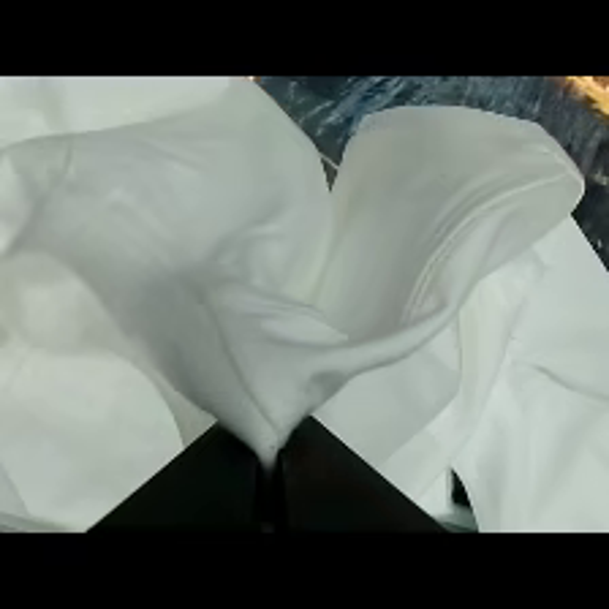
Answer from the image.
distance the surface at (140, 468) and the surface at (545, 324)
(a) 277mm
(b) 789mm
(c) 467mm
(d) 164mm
(a) 277mm
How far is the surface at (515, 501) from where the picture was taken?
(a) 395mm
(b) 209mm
(a) 395mm
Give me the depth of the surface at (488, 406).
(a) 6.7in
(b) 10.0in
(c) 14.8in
(c) 14.8in
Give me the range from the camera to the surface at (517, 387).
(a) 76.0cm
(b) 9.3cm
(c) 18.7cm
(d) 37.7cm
(d) 37.7cm
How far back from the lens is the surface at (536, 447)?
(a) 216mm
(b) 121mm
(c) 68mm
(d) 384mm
(d) 384mm
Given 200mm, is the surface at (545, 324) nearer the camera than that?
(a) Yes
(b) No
(b) No
